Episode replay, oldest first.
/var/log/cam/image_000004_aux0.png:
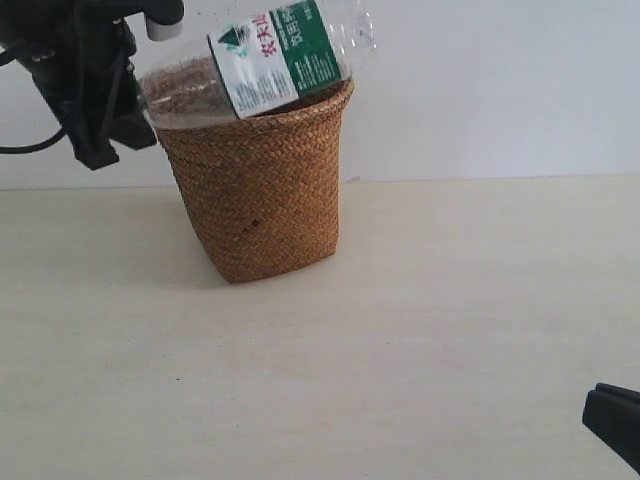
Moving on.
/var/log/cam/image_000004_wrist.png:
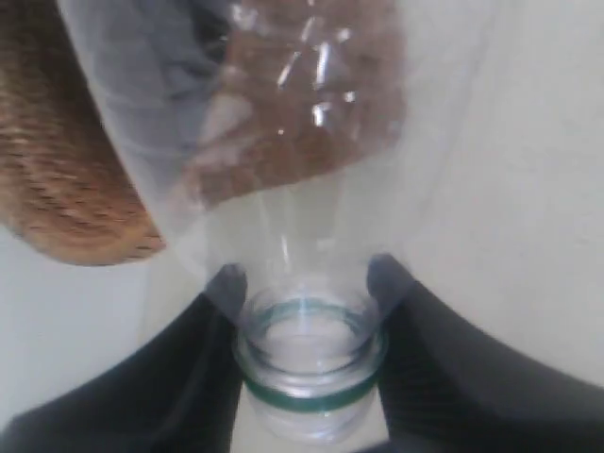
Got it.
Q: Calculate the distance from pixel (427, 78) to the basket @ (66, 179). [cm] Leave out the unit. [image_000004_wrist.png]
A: 26.0
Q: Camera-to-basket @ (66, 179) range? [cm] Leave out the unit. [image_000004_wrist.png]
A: 28.8
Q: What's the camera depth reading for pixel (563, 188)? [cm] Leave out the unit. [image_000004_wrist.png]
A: 32.9
